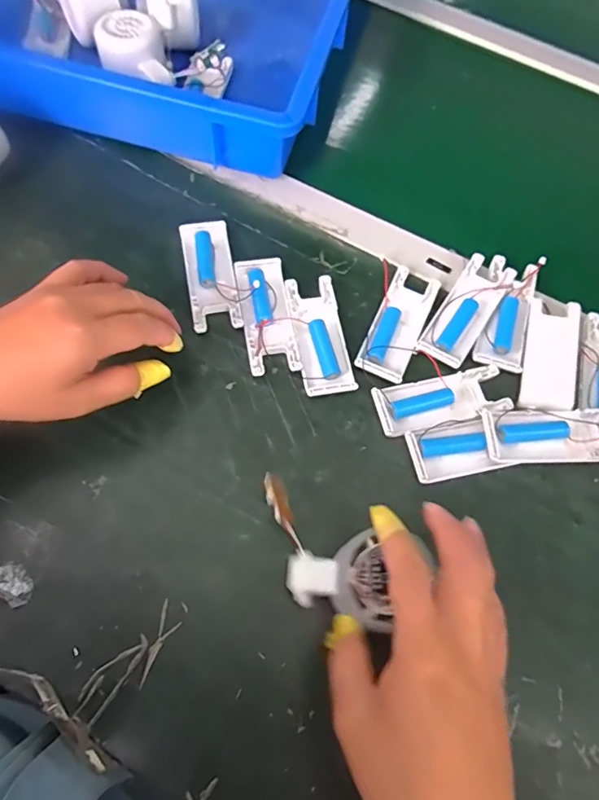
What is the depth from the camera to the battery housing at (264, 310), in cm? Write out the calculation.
Edges: (243, 260), (262, 376)
True size across the line of sight ≈ 9.4 cm
Size in the image = √((262 - 243)² + (376 - 260)²) = 118 px
Focal length ≈ 480 px
Distance from the camera = focal length · true size / size in the image = 480 · 9.4 / 118 = 38.2 cm
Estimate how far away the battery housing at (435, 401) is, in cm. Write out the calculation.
Edges: (372, 398), (499, 373)
True size across the line of sight ≈ 10.0 cm
Size in the image = √((499 - 372)² + (398 - 373)²) = 129 px
Distance from the camera = focal length · true size / size in the image = 480 · 10.0 / 129 = 37.2 cm
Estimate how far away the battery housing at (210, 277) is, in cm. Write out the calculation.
Edges: (188, 223), (205, 332)
True size across the line of sight ≈ 9.2 cm
Size in the image = √((205 - 188)² + (332 - 223)²) = 110 px
Distance from the camera = focal length · true size / size in the image = 480 · 9.2 / 110 = 40.1 cm
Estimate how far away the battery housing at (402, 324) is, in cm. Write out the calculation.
Edges: (433, 279), (388, 381)
True size across the line of sight ≈ 9.3 cm
Size in the image = √((433 - 388)² + (381 - 279)²) = 111 px
Distance from the camera = focal length · true size / size in the image = 480 · 9.3 / 111 = 40.2 cm
